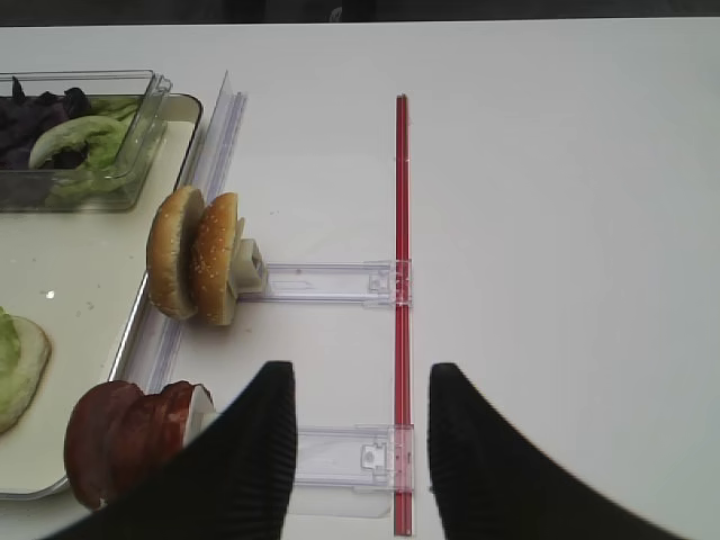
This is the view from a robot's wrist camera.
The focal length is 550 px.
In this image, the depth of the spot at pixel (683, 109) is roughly 20.6 inches.
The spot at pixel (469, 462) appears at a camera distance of 3.3 inches.
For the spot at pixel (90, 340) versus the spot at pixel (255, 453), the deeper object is the spot at pixel (90, 340).
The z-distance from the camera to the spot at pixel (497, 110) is 21.0 inches.
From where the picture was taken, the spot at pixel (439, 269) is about 16.5 inches away.
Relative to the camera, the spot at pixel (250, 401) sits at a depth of 3.8 inches.
